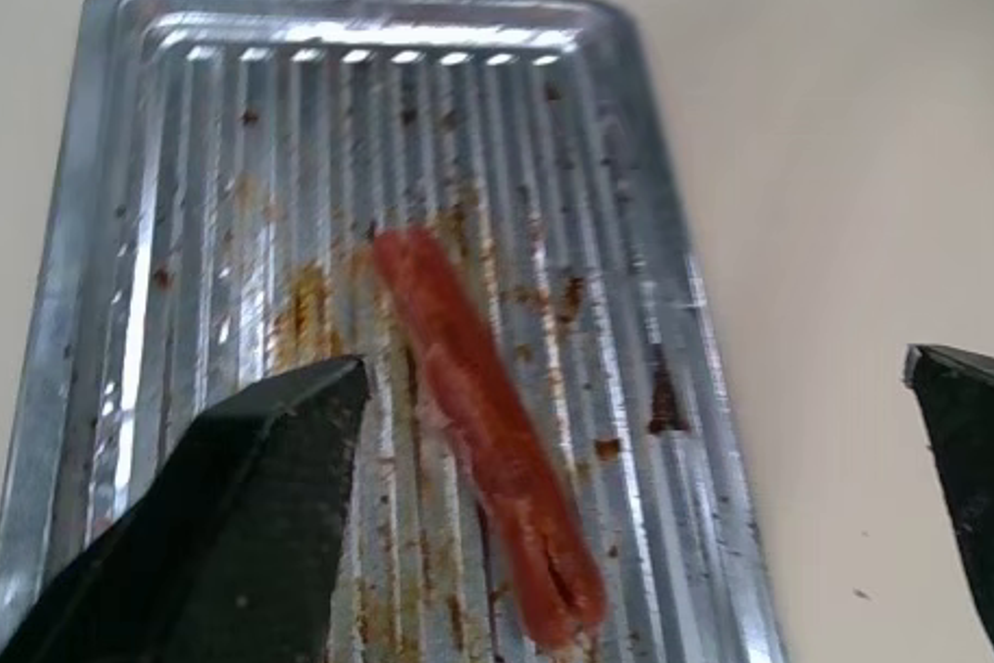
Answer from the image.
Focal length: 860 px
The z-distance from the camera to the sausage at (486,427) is 177 mm.
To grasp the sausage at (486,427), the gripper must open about 17 mm.
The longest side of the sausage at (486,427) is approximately 96 mm.
